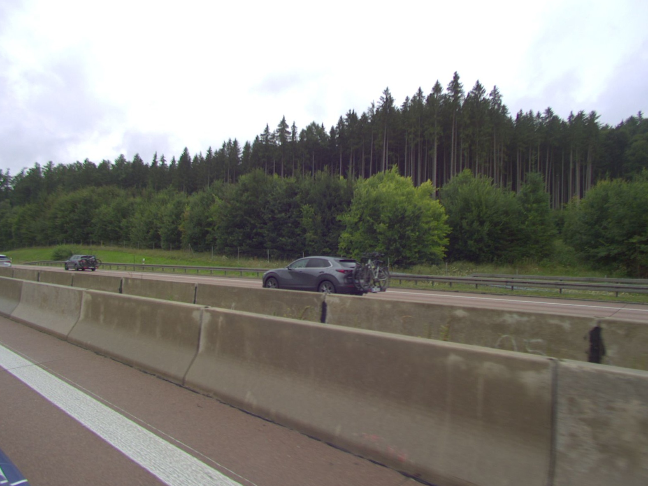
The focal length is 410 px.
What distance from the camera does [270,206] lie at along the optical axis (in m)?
51.0

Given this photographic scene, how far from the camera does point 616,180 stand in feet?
127

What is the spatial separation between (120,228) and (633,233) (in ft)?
246

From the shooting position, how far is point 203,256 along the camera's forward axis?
5779cm

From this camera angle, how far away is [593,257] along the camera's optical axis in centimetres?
4255

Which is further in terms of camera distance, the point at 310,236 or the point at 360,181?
the point at 360,181

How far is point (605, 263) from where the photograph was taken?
39.8 metres

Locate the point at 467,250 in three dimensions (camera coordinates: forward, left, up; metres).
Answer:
(41.84, -14.38, -0.72)

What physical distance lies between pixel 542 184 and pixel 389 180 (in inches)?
627

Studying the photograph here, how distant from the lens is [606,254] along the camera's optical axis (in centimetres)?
3448

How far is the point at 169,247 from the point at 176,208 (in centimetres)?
637

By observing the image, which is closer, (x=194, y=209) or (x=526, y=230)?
(x=526, y=230)

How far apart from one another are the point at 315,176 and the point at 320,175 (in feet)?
1.97

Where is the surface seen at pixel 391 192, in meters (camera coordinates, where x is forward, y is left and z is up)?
(40.29, -6.50, 4.75)

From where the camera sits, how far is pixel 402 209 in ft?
127

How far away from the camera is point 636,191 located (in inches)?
1371

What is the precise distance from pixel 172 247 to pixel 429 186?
41.6 meters

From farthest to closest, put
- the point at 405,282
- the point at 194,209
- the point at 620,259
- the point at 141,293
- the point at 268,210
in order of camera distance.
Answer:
the point at 194,209 → the point at 268,210 → the point at 620,259 → the point at 405,282 → the point at 141,293

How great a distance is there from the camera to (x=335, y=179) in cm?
4768

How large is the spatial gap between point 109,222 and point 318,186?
4894 cm

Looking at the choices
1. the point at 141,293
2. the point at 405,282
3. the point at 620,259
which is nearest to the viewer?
the point at 141,293

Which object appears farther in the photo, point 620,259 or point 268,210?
point 268,210

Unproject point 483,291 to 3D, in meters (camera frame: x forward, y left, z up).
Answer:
(20.27, -7.76, -2.27)
